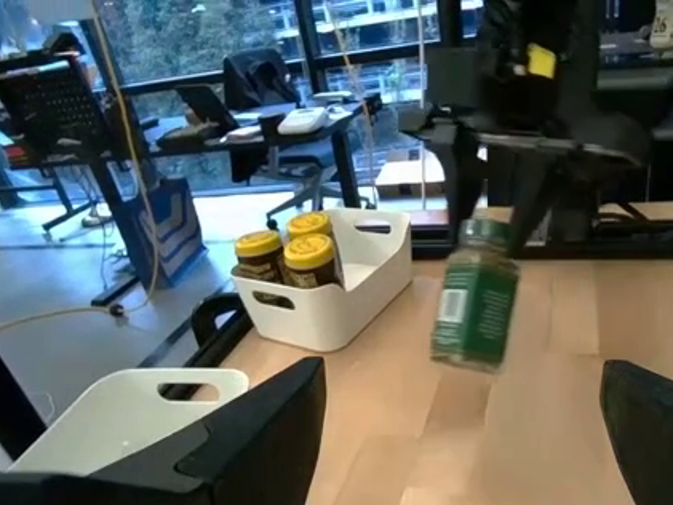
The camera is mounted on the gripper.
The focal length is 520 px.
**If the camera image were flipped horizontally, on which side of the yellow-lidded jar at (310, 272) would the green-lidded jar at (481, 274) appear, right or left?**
left

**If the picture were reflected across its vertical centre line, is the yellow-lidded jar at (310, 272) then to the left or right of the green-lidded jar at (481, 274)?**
right

